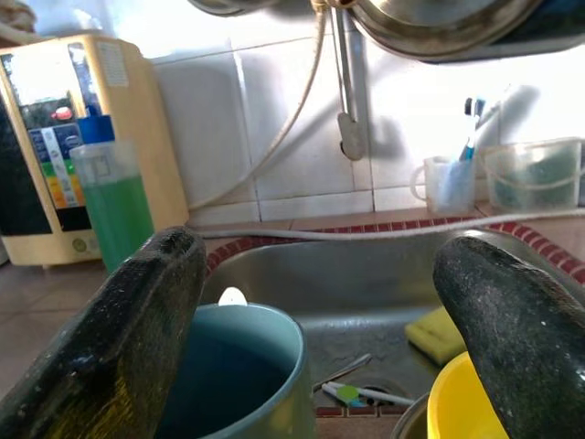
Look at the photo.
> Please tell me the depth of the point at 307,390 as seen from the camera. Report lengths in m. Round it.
That's 0.14 meters.
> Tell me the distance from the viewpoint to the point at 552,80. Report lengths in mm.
Roughly 533 millimeters from the viewpoint.
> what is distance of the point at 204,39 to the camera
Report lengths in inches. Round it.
That's 22 inches.
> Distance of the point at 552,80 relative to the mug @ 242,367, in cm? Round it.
My estimate is 60 centimeters.
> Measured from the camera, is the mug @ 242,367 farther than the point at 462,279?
Yep
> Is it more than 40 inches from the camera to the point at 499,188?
Nope
